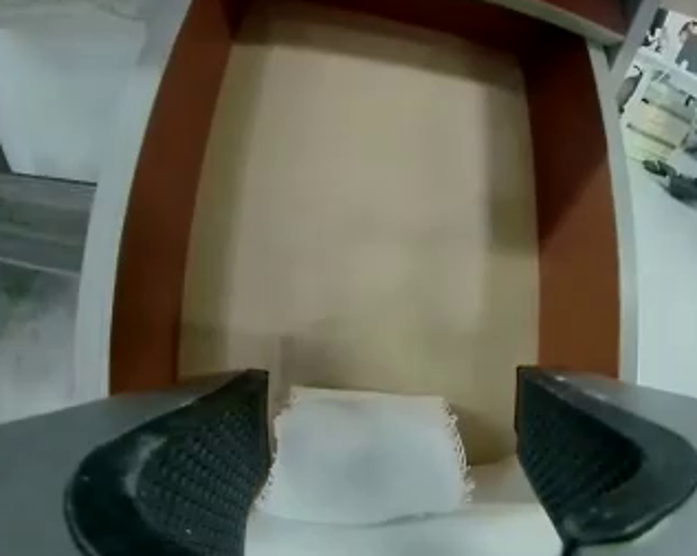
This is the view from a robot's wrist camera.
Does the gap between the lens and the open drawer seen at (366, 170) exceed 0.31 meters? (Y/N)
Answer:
N.
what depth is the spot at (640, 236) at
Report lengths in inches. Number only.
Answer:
46.4
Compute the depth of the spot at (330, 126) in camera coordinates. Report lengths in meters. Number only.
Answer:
0.146
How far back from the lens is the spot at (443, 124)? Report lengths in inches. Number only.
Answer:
6.0
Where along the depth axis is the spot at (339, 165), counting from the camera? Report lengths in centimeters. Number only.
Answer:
14.7
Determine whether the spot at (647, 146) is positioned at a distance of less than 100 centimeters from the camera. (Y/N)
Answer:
N.
